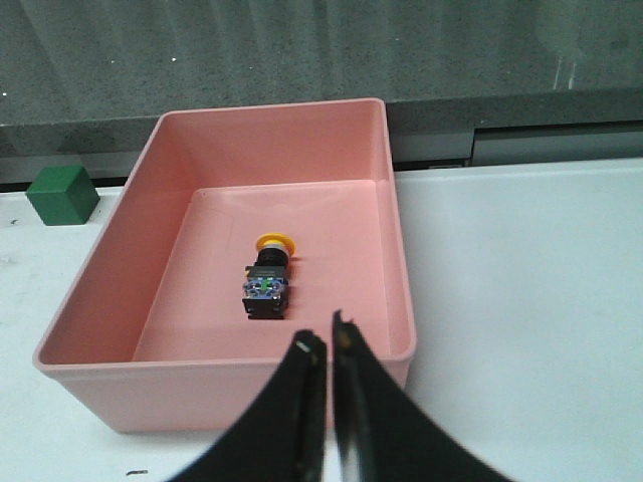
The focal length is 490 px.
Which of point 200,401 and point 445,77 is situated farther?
point 445,77

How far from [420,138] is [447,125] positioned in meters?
0.04

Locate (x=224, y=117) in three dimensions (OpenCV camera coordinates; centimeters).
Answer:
(-10.0, -11.9, 53.0)

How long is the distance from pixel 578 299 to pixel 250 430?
0.43 metres

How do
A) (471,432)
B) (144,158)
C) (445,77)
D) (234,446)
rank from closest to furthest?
(234,446), (471,432), (144,158), (445,77)

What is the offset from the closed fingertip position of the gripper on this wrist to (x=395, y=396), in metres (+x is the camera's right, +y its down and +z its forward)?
(0.010, -0.004, -0.034)

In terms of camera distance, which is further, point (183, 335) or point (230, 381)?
point (183, 335)

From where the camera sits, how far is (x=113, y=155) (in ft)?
1.93

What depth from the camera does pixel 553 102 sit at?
524 mm

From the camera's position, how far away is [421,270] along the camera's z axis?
47.3cm

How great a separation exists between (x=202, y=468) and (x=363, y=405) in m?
0.03

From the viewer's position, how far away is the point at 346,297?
0.45 meters

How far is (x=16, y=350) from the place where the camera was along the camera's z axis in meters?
0.45

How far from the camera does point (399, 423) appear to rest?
74mm

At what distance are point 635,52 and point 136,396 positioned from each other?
62.0cm

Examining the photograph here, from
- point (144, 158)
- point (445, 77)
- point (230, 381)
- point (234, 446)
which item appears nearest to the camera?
point (234, 446)

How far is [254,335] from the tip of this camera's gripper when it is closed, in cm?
32.4

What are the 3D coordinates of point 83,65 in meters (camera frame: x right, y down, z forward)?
(-0.318, -0.222, 0.677)

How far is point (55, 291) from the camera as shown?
1.627 ft

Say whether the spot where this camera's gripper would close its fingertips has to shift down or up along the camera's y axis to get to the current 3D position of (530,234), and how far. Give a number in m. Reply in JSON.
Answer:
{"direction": "up", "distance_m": 0.027}

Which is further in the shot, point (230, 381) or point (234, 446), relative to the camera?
point (230, 381)

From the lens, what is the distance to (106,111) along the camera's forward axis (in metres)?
0.57

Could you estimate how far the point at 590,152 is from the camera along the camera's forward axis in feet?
1.89

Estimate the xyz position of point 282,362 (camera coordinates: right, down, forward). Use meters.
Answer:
(-0.007, 0.026, 0.096)

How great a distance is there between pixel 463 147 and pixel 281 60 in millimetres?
254

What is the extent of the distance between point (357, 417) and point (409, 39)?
0.65m

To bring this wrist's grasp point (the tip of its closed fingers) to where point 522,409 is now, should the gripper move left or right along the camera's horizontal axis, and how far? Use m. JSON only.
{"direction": "right", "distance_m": 0.146}
